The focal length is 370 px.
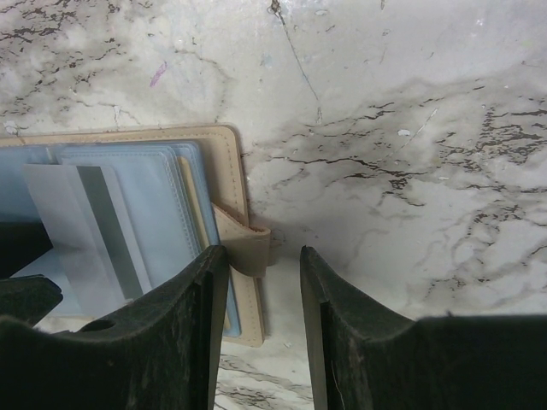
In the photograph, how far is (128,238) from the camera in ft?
0.542

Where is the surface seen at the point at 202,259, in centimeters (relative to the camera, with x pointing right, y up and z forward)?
(-2.4, -1.8, 12.5)

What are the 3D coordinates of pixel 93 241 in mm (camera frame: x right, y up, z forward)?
(-83, -17, 172)

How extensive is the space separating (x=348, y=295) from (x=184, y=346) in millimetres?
40

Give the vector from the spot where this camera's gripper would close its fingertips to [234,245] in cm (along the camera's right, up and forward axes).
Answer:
(-1.2, 0.3, 0.3)

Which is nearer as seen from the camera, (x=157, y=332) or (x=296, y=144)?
(x=157, y=332)

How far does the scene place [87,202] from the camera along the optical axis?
163mm

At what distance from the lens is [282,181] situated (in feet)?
0.463

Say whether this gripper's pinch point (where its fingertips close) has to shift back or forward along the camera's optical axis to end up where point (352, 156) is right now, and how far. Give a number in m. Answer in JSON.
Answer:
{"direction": "back", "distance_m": 0.019}

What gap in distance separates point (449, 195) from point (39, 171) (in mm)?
168

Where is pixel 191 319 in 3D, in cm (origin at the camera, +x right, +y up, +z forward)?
(-1.9, -2.7, 8.7)

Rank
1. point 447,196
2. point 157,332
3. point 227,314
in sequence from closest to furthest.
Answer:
point 157,332 → point 447,196 → point 227,314

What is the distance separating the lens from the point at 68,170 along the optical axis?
158 millimetres

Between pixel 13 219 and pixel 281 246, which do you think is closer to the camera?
pixel 281 246

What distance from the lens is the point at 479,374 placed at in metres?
0.030

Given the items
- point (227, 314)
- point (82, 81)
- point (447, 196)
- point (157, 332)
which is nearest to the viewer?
point (157, 332)

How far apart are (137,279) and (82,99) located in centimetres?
8.3

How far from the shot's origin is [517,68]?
0.106 metres

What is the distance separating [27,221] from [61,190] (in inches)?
1.35

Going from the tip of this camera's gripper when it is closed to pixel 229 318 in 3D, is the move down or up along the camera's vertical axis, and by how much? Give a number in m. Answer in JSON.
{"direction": "down", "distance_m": 0.034}

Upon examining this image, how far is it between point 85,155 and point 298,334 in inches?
4.79

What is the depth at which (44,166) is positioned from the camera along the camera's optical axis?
16.1 cm

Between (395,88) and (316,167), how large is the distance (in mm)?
37

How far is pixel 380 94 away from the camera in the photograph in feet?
0.391

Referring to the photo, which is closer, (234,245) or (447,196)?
(447,196)

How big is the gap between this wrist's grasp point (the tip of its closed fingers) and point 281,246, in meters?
0.009

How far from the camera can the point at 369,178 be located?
0.431 ft
